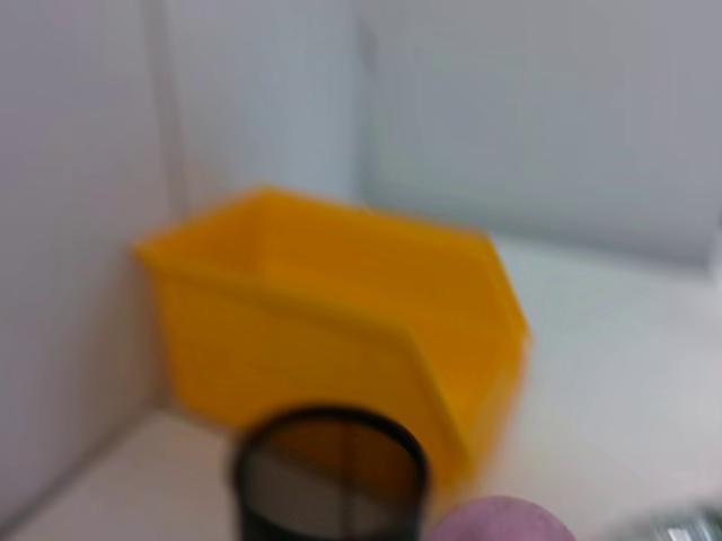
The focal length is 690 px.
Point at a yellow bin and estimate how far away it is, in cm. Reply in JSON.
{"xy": [299, 301], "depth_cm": 38.1}
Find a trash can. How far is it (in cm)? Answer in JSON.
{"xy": [327, 473], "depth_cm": 32.9}
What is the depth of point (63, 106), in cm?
35.4
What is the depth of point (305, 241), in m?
0.519
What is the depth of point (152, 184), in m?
0.432
